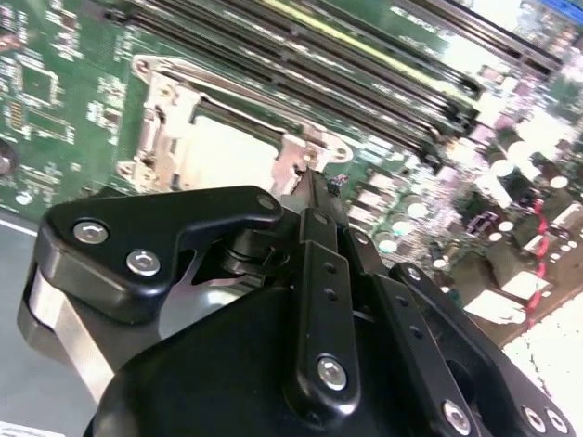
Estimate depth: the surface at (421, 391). 67 millimeters
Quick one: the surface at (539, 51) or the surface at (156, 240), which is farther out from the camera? The surface at (539, 51)
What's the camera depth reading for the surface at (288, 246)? 111 millimeters
